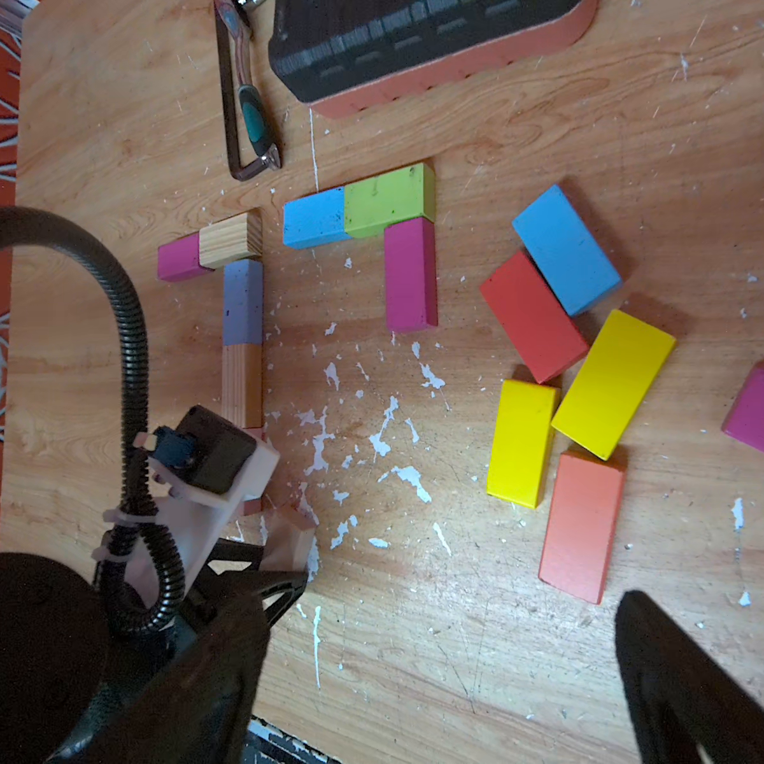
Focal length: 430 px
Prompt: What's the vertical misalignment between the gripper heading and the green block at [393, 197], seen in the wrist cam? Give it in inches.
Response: Offset is 2.4 inches up.

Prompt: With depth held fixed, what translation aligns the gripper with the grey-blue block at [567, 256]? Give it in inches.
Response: 2.4 inches right and 1.6 inches up in the end effector's frame.

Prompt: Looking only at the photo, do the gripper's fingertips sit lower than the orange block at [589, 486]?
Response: Yes.

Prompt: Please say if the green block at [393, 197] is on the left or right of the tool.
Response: Should be left.

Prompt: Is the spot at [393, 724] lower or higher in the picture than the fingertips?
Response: The spot at [393, 724] is lower in the picture.

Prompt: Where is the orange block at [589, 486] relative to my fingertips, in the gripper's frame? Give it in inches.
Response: In the end effector's own frame, reaching the orange block at [589, 486] takes a move of 2.7 inches right, 1.9 inches down and 3.8 inches forward.

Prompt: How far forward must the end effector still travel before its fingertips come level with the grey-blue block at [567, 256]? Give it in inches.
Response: That'd be 6.0 inches.

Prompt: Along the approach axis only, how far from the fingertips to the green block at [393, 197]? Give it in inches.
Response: It's 8.6 inches.

